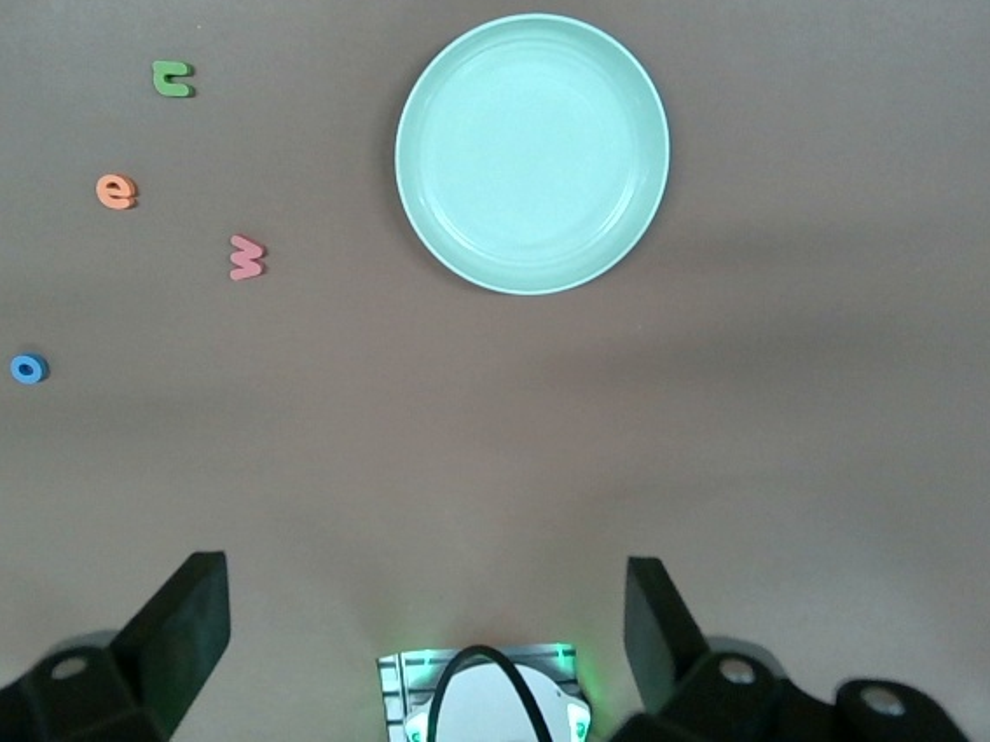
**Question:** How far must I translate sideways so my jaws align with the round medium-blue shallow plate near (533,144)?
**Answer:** Looks like 56 millimeters to the right.

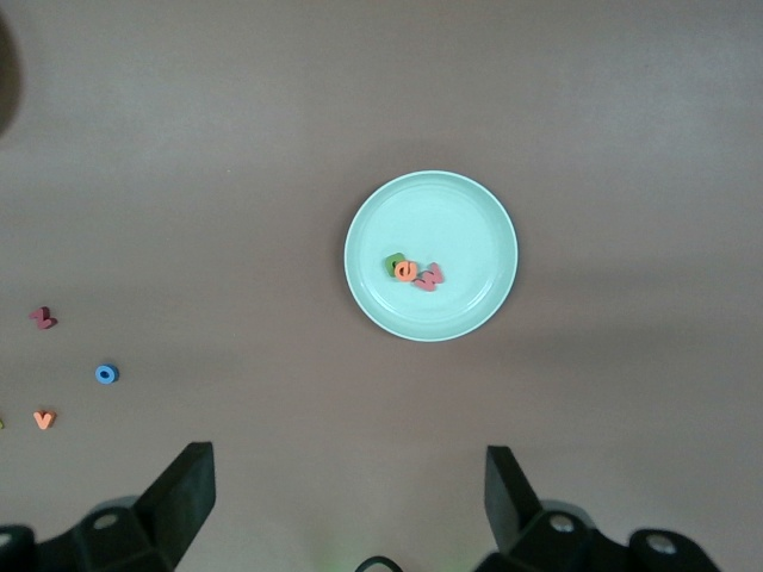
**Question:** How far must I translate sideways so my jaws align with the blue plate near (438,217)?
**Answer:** Looks like 76 millimeters to the right.

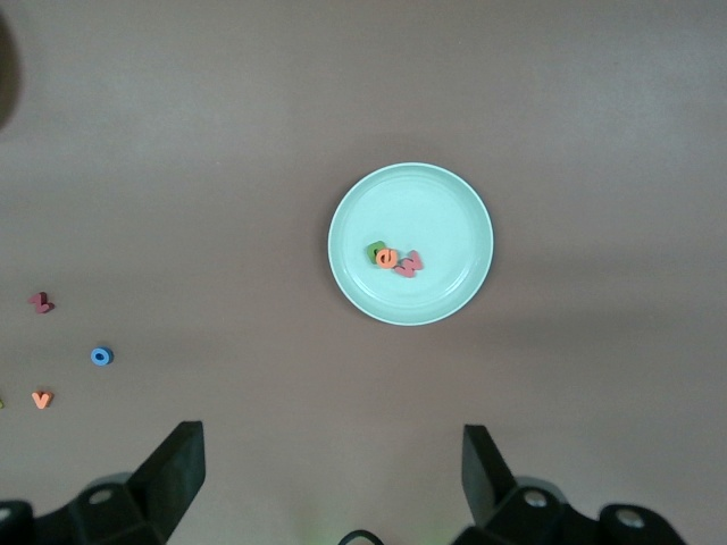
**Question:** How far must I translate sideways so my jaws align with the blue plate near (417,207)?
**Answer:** Looks like 76 millimeters to the right.

